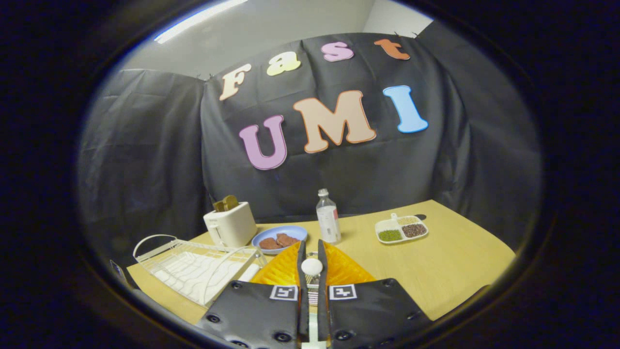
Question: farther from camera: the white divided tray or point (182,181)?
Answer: point (182,181)

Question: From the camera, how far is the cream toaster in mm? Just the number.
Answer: 450

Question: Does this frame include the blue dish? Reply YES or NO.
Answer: YES

